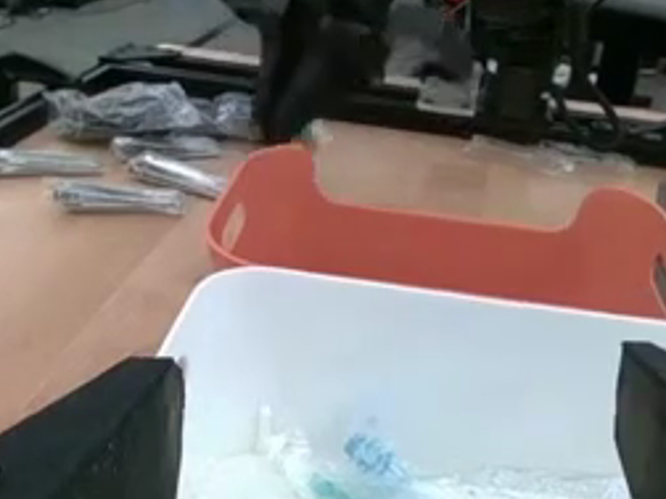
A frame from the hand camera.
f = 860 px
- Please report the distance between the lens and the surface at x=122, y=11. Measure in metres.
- The camera is 3.845 m from the surface at x=122, y=11.
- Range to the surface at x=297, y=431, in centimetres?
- Roughly 34.2 cm from the viewpoint.
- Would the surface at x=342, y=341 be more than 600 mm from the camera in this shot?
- no
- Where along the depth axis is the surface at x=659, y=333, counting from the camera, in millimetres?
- I'd say 296 mm.
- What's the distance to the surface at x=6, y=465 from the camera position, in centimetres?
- Around 7.1 cm.
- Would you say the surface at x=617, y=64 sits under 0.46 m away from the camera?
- no
